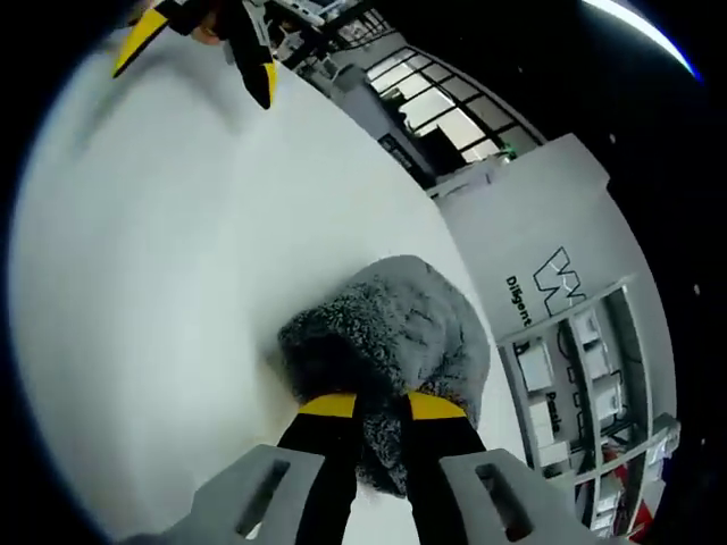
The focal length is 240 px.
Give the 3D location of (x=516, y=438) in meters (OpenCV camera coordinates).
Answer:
(0.436, 0.489, 0.541)

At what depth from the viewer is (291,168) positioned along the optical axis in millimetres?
215

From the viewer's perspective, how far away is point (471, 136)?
3006 mm

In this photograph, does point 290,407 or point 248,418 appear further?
point 290,407

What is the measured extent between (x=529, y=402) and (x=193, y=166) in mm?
2351

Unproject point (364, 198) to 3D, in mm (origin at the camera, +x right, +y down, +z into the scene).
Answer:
(-19, -123, 334)

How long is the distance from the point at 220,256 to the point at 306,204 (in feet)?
0.36

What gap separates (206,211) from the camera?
118mm

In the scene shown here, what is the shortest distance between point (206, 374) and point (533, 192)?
9.215 ft

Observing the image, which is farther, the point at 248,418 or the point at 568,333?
the point at 568,333

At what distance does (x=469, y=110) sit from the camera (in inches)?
118.79

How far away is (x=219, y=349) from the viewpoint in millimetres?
98

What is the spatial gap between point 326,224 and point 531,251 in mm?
2498

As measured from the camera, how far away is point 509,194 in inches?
85.54

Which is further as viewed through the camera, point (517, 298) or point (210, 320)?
point (517, 298)

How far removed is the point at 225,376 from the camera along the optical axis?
0.09m

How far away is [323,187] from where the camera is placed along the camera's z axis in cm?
25.2

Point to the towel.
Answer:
[392,324]
